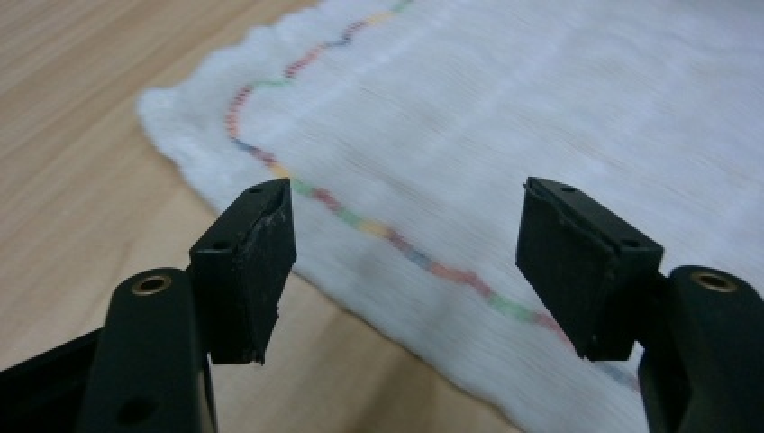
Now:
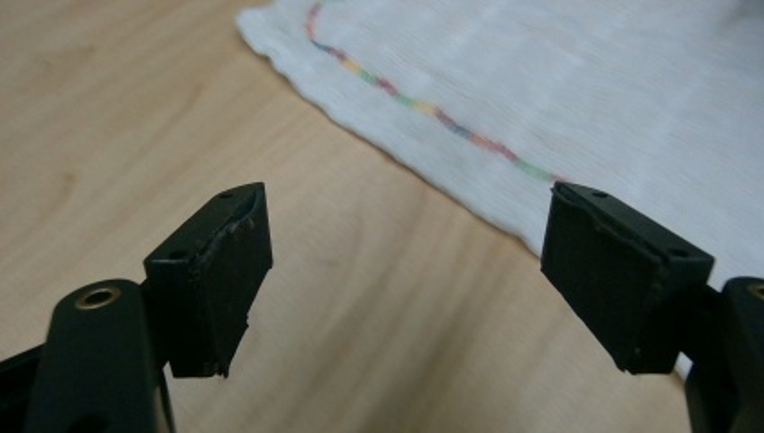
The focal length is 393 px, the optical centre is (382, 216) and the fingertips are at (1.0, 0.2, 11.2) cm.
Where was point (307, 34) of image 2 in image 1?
[229, 130]
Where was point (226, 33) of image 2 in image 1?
[125, 132]
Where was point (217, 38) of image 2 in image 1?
[111, 135]
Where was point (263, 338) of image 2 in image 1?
out of view
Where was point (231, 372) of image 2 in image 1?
out of view
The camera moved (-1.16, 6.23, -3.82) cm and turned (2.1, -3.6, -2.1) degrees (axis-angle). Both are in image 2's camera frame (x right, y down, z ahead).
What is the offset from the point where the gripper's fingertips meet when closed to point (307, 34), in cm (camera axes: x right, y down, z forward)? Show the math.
Match in image 1: (229, 130)
Lens distortion: small
Corrected for the turn = (229, 130) rotated by (-2.1, 3.6, 2.1) degrees = (261, 142)
Shift in y = 142 - 34 = 108 px
Pixels from centre = 142 - 216 = -74 px
Depth = (focal length * move down - pixels from centre * move ahead) / shift = (393 * 6.23 - (-74) * (-3.82)) / 108 = (2448.39 - 282.68) / 108 = 2165.71 / 108 = 20.1 cm
Right of the camera = (x - centre x) * depth / focal length = (307 - 382) * 20.1 / 393 = -3.8 cm
Down from the camera = (y - centre y) * depth / focal length = (34 - 216) * 20.1 / 393 = -9.3 cm
Offset = (right, down, depth) - fingertips = (-3.8, -9.3, 20.1) - (1.0, 0.2, 11.2) = (-4.8, -9.5, 8.9) cm
Between the fingers? no
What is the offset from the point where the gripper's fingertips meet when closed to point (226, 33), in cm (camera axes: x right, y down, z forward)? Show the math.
Match in image 1: (125, 132)
Lens distortion: small
Corrected for the turn = (125, 132) rotated by (-2.1, 3.6, 2.1) degrees = (163, 141)
Shift in y = 141 - 33 = 108 px
Pixels from centre = 141 - 216 = -75 px
Depth = (focal length * move down - pixels from centre * move ahead) / shift = (393 * 6.23 - (-75) * (-3.82)) / 108 = (2448.39 - 286.5) / 108 = 2161.89 / 108 = 20.0 cm
Right of the camera = (x - centre x) * depth / focal length = (226 - 382) * 20.0 / 393 = -7.9 cm
Down from the camera = (y - centre y) * depth / focal length = (33 - 216) * 20.0 / 393 = -9.3 cm
Offset = (right, down, depth) - fingertips = (-7.9, -9.3, 20.0) - (1.0, 0.2, 11.2) = (-8.9, -9.5, 8.8) cm
Between the fingers? no
